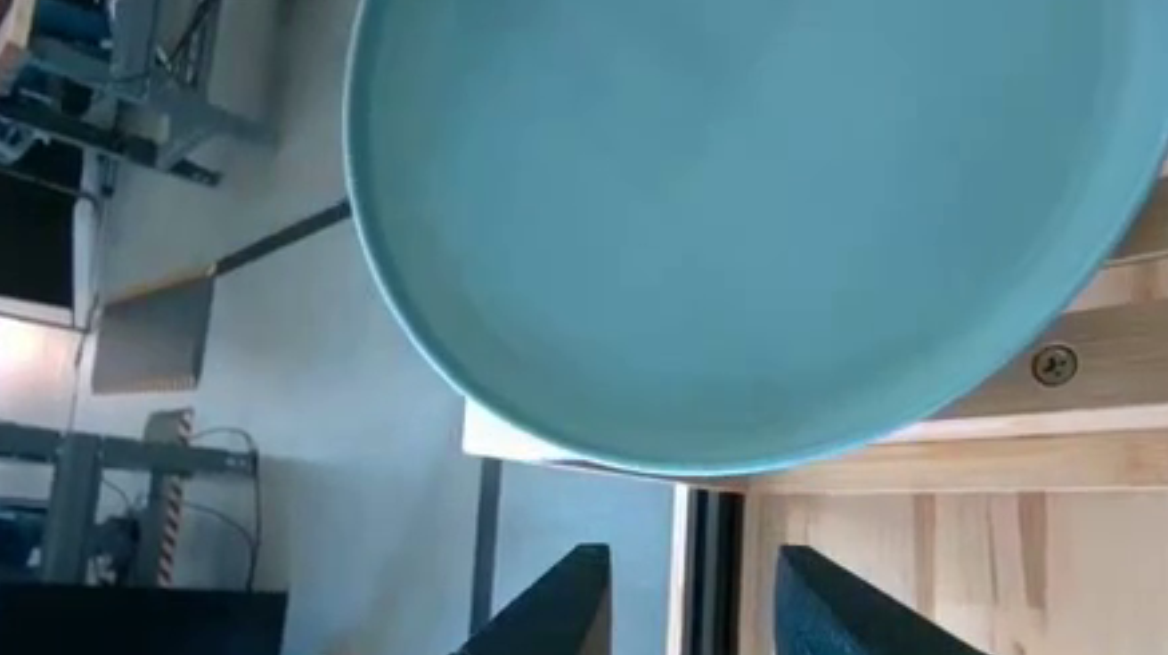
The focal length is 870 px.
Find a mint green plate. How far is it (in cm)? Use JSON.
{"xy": [752, 172], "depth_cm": 20.8}
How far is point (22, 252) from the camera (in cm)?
415.8
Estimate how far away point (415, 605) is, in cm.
206.9
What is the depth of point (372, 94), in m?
0.222
